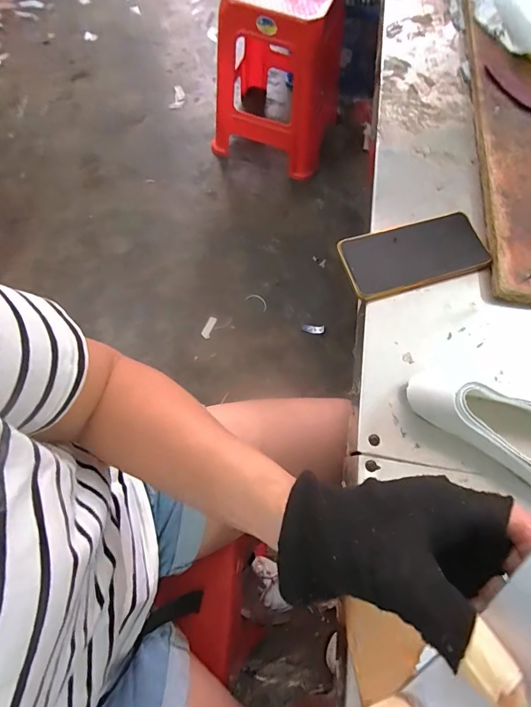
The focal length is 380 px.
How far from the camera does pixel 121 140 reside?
4.578ft

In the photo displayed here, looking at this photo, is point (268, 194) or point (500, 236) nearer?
point (500, 236)

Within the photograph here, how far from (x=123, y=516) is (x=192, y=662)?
7.92 inches

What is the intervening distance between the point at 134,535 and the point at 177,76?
1.820 metres

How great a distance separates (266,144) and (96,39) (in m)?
1.118

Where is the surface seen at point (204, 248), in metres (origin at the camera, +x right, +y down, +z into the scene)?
(-0.202, -0.360, 1.258)

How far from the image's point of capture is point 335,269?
1240 millimetres

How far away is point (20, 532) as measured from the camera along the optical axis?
18.3cm

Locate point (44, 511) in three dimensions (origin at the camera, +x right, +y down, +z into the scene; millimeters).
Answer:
(-111, 78, 202)

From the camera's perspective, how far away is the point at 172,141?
1438 mm

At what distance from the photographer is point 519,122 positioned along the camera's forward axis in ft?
1.537

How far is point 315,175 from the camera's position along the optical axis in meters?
1.348

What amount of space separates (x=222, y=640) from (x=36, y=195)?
4.456ft

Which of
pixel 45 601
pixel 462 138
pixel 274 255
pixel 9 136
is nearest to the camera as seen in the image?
pixel 45 601

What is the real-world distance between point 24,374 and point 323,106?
1.469m

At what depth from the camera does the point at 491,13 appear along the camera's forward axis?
0.519m

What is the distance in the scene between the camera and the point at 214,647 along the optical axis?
0.489 meters

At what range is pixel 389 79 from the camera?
20.38 inches

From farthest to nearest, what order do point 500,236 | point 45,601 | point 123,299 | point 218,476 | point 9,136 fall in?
point 9,136
point 123,299
point 500,236
point 218,476
point 45,601

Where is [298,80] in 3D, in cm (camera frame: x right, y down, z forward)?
(10.2, -83.1, 108.5)

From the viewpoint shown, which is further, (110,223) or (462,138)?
(110,223)

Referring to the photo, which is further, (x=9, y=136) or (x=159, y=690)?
(x=9, y=136)

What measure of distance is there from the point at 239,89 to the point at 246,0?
19.39 inches
